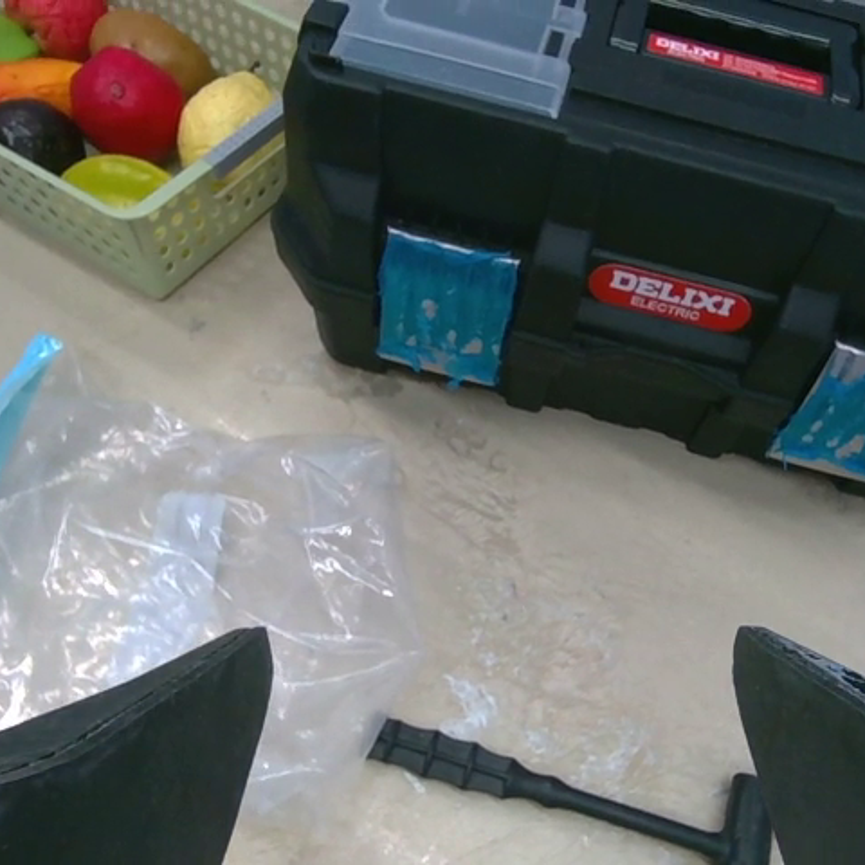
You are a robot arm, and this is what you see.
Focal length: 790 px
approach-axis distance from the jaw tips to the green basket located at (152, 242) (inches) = 13.4
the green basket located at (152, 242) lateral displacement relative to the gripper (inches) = 8.2 to the left
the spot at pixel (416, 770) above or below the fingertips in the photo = below
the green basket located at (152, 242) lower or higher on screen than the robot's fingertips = higher
